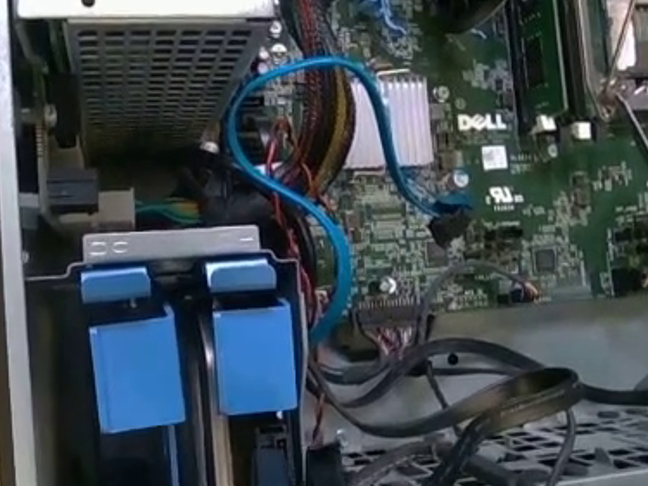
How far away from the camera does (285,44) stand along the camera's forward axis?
299 millimetres

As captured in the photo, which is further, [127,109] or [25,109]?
[127,109]

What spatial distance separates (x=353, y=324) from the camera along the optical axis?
12.56 inches

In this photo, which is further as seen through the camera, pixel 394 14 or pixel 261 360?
pixel 394 14

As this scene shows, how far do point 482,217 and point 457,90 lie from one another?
6.4 centimetres

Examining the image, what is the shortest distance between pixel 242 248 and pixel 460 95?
0.212 meters

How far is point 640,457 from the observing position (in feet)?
0.935

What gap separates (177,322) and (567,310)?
0.260 m

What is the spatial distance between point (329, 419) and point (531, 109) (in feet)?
0.589

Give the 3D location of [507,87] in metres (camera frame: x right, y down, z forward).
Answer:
(0.091, -0.078, 0.360)

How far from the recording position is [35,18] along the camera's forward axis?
15.4 cm

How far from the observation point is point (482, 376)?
0.351 m

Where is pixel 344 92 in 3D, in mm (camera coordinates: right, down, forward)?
(7, -56, 259)

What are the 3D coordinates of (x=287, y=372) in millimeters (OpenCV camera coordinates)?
(-9, 33, 173)

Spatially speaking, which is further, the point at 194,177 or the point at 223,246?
the point at 194,177

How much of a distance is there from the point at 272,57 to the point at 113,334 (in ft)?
0.585

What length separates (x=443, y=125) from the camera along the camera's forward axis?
347mm

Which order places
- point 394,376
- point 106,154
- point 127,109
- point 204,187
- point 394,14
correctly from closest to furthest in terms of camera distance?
1. point 127,109
2. point 204,187
3. point 106,154
4. point 394,376
5. point 394,14

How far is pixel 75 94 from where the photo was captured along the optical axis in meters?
0.192

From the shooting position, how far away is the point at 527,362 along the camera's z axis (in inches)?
14.09

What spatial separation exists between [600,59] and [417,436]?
21.8 centimetres

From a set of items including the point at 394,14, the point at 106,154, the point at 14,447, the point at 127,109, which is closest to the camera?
the point at 14,447

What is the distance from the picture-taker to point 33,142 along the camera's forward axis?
173 mm
